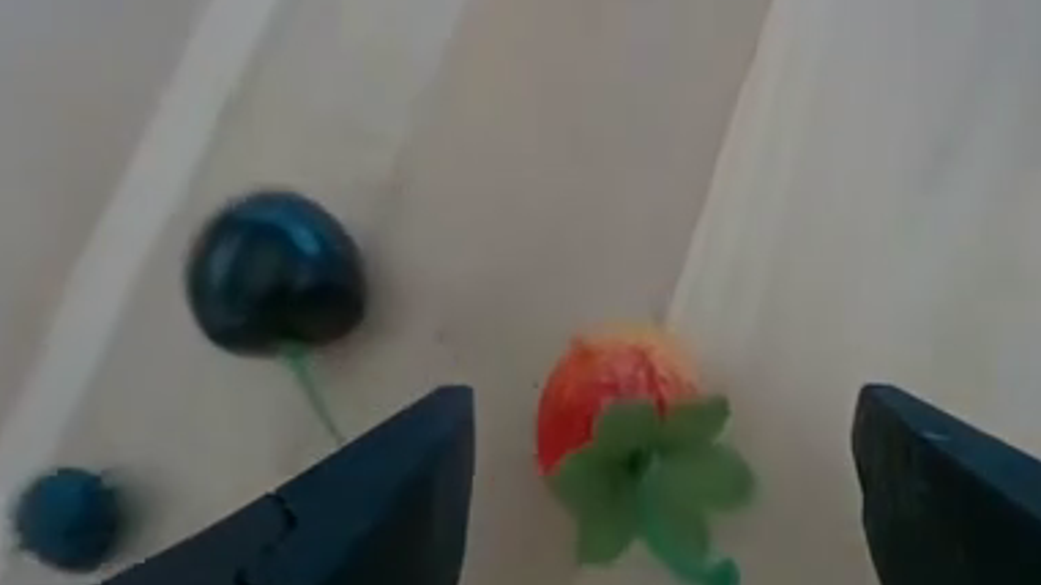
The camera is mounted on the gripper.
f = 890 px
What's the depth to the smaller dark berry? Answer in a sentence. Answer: The distance between the lens and the smaller dark berry is 122 millimeters.
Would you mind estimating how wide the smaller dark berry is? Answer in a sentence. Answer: Side to side, the width of the smaller dark berry is about 15 millimeters.
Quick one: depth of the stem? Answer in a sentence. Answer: The depth of the stem is 131 millimeters.
